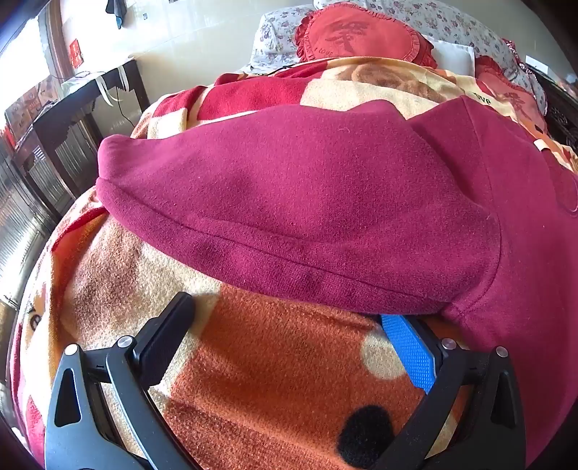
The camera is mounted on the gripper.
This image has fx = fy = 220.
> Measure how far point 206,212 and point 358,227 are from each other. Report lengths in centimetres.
Looks like 7.7 centimetres.
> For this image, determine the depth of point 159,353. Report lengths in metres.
Somewhere near 0.067 metres.
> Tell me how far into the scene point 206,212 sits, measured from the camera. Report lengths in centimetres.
That's 11.2 centimetres.
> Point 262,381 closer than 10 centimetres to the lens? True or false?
true
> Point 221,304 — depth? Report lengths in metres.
Roughly 0.097 metres.
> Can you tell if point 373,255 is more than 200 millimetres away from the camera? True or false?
false
